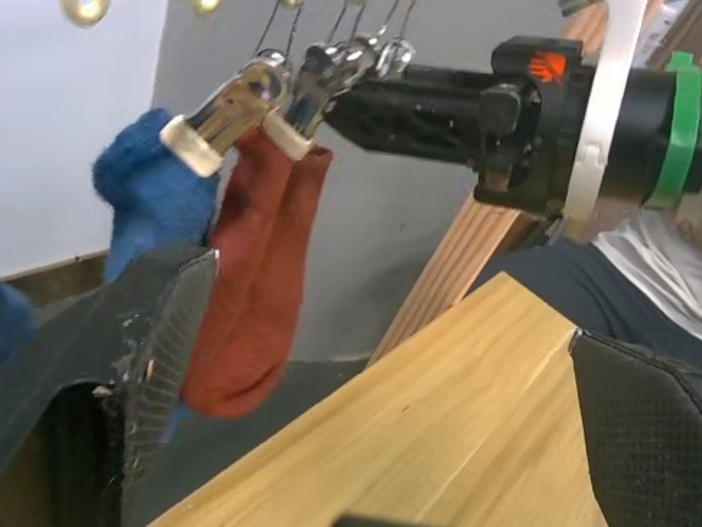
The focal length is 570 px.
If you measured from the camera, would the spot at (127, 360) or the spot at (616, 185) be closer? Answer: The spot at (127, 360) sits closer.
What distance separates the spot at (55, 452) from the spot at (488, 132)? Answer: The distance is about 165 mm.
Which is the more faraway one, the spot at (488, 132) or the spot at (55, 452)? Answer: Farther: the spot at (488, 132)
